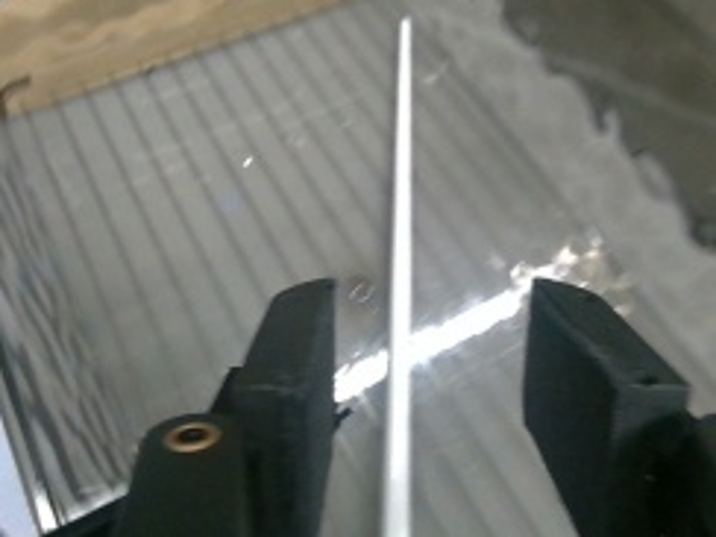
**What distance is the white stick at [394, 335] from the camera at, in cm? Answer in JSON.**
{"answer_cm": 18.2}

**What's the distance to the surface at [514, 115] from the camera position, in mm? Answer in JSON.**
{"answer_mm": 218}

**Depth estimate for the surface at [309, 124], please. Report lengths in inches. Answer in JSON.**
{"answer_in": 8.6}

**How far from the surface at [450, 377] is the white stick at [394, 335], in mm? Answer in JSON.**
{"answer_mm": 20}

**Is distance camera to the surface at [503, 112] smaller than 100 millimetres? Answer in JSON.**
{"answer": false}

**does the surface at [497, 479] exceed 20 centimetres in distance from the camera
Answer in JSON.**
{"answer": false}

